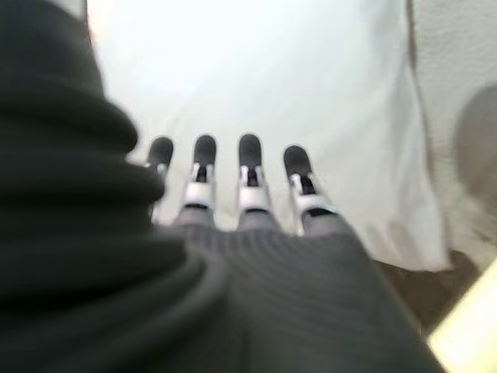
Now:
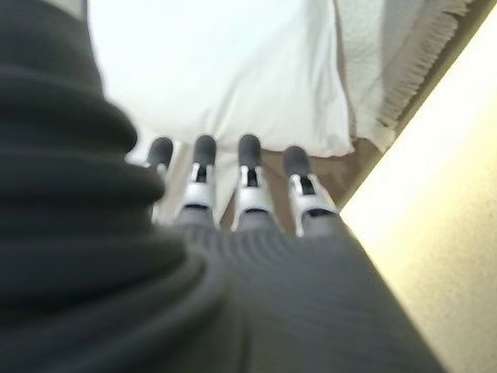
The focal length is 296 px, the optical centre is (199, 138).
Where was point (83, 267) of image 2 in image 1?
on the gripper
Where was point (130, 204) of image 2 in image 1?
on the gripper
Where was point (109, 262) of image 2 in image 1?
on the gripper
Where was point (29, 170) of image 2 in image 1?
on the gripper
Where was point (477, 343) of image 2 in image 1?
out of view
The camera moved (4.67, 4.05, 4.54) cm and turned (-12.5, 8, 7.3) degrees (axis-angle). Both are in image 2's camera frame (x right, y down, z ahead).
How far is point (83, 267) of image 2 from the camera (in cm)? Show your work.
Same point in image 1: it moves with the camera, so can't triangulate
Depth ≈ 4.8 cm
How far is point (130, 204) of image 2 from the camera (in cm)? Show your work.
Same point in image 1: it moves with the camera, so can't triangulate
Depth ≈ 6.1 cm
